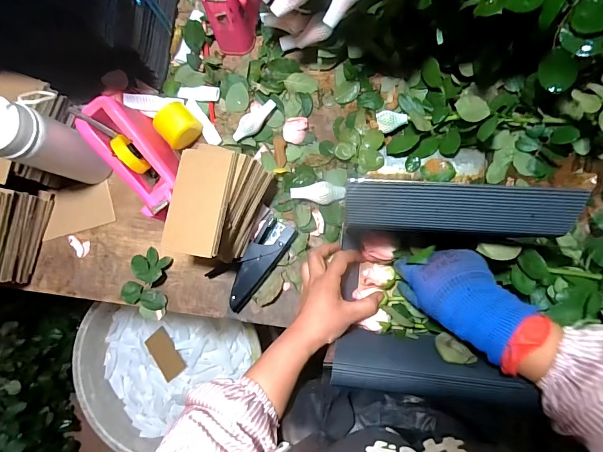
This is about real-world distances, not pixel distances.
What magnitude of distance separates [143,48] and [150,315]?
411mm

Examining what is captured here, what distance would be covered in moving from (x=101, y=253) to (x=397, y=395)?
0.503 meters

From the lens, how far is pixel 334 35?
517 mm

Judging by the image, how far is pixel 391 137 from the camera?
0.547m

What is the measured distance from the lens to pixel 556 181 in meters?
0.520

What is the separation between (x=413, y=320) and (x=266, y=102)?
1.298 feet

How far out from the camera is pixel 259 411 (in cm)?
37.2

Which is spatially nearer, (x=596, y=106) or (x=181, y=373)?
(x=596, y=106)

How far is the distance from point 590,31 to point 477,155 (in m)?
0.178

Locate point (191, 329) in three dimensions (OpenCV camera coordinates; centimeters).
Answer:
(-31.3, 29.3, 101.6)

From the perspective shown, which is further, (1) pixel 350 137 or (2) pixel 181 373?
(2) pixel 181 373

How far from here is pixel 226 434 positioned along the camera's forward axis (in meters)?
0.352

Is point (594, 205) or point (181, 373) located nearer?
point (594, 205)

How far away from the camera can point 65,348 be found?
4.276 ft

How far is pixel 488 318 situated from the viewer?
35.9 cm

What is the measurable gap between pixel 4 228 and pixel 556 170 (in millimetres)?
814

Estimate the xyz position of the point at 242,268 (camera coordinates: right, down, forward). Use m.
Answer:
(-0.090, 0.064, 0.545)

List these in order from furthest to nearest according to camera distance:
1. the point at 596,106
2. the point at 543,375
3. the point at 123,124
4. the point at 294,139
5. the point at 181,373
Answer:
the point at 181,373 → the point at 294,139 → the point at 123,124 → the point at 596,106 → the point at 543,375

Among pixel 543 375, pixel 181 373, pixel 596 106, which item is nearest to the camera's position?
pixel 543 375

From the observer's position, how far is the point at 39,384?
1182 mm

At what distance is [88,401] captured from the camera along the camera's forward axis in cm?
103.6

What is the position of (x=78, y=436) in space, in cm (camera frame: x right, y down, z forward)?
(-87.7, 82.7, 140.6)

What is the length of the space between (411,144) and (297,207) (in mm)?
190
